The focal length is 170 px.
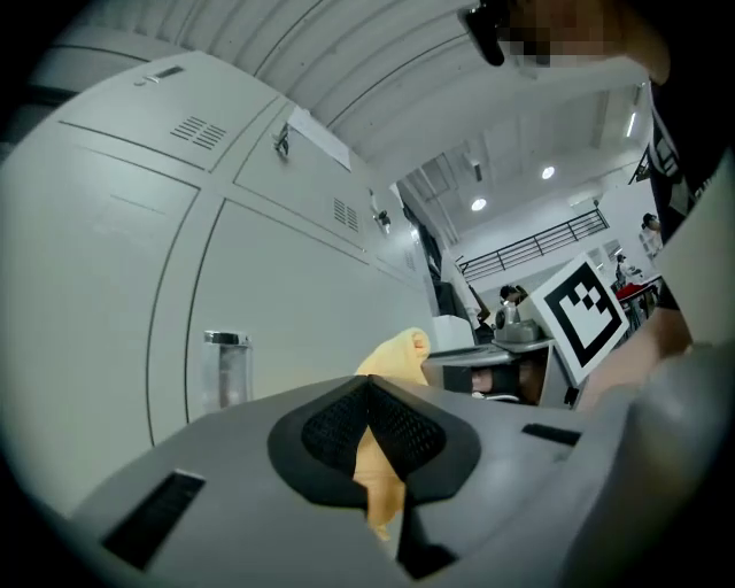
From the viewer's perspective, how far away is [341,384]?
0.308ft

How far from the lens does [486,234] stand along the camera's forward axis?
5.28 metres

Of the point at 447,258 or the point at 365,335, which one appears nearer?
the point at 365,335

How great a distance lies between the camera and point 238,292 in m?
0.15

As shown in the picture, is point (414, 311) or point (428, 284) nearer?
point (414, 311)

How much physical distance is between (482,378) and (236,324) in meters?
0.20

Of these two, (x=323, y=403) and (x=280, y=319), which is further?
(x=280, y=319)

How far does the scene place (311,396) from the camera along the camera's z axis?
0.08 m

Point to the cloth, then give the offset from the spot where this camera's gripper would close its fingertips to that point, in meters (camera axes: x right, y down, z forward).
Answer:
(391,365), offset (0.010, 0.001, 0.010)

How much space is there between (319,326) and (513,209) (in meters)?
7.38

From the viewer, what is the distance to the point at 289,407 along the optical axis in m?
0.06

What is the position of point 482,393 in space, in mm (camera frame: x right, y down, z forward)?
(81, 71, 97)

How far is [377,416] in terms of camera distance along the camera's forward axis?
9.3 cm

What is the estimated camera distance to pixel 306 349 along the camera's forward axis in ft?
0.61

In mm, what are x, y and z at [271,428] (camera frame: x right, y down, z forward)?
(-34, 50, 48)

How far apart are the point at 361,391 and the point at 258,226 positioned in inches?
8.11

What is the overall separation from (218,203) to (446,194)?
551.1 centimetres

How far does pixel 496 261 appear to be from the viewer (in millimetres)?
5080
